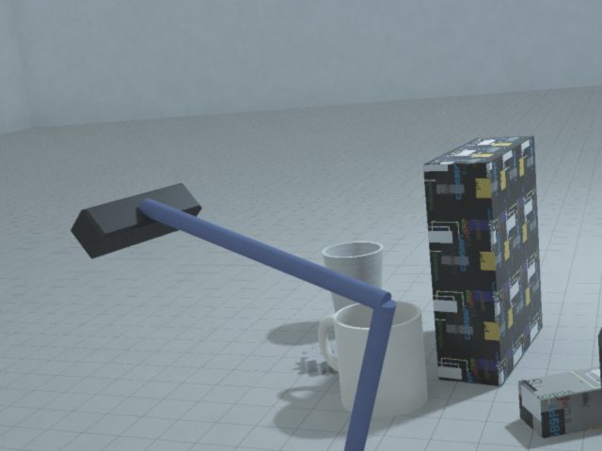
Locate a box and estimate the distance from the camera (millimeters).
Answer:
(483, 257), 761 millimeters

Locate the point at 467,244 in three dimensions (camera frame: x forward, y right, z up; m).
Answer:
(0.766, 0.152, -0.018)

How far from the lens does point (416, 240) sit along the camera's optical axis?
4.486ft

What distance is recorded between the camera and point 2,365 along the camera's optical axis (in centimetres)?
98.1

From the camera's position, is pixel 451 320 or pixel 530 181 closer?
pixel 451 320

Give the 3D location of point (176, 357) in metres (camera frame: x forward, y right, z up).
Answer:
(0.949, -0.141, -0.150)

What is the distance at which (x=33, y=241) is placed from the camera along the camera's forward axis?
1.677 metres

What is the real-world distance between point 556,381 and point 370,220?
866 mm

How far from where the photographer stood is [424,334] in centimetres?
93.7

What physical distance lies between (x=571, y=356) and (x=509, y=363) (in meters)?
0.077

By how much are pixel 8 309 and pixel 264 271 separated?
14.86 inches

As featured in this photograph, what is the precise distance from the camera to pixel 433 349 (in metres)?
0.891

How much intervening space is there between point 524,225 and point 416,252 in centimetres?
45.1

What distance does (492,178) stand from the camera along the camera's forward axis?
746mm

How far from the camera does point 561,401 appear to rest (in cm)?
67.4

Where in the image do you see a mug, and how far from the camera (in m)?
(399,362), 0.737 m

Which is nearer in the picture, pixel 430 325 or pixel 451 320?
pixel 451 320

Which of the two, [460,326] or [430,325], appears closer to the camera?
[460,326]

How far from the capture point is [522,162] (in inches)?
32.90
